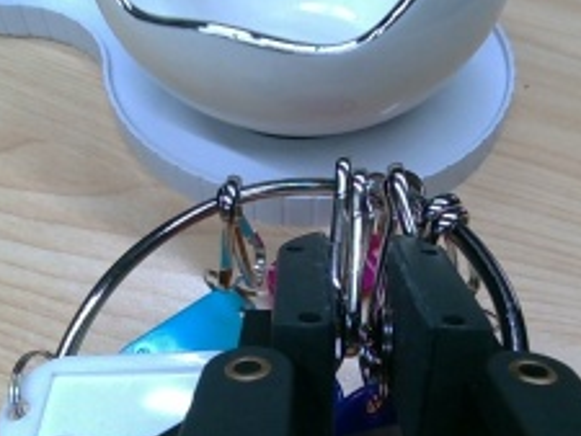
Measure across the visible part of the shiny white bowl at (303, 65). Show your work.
True size ≈ 10.3 cm
Edge pixels: (125, 45), (479, 45)
Size in pixels = 479 − 125 = 354 px
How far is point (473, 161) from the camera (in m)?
0.21
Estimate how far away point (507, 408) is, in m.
0.07
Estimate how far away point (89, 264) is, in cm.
18.9
